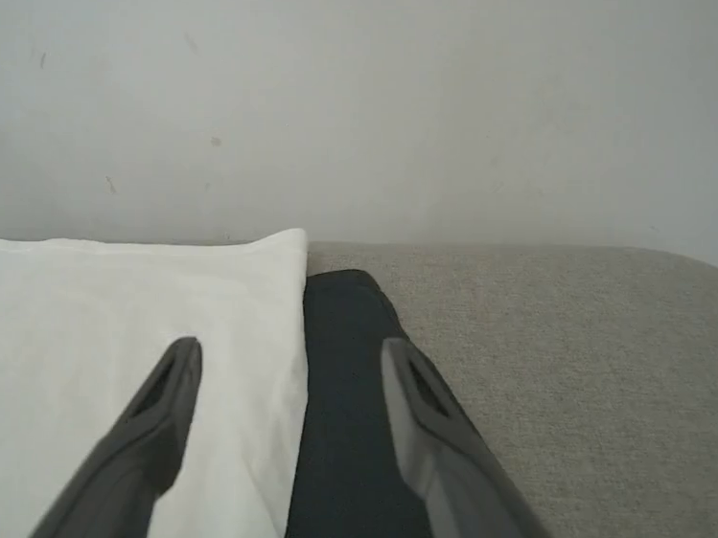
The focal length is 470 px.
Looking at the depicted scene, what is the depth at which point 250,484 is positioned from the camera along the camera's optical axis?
0.640 ft

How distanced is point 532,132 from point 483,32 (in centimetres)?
10.2

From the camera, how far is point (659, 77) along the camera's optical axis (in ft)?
1.404

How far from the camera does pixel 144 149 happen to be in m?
0.465

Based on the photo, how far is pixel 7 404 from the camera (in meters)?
0.219

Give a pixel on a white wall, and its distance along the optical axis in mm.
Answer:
(297, 92), 433 mm

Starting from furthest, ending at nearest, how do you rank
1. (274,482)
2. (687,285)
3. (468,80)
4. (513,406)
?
1. (468,80)
2. (687,285)
3. (513,406)
4. (274,482)

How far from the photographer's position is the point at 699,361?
0.295 m

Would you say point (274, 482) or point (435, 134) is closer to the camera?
point (274, 482)

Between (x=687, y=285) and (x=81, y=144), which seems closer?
(x=687, y=285)

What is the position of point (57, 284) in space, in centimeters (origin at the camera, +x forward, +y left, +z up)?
(31.4, 21.6, -1.1)

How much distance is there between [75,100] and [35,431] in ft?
1.156

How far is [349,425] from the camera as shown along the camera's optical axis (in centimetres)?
22.4

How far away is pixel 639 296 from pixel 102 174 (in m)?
0.498

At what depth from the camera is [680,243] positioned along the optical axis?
1.720ft

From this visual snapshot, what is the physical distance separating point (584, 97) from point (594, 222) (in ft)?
0.434

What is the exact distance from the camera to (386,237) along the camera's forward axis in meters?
0.523

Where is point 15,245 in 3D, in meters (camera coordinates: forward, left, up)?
(0.368, 0.292, 0.021)
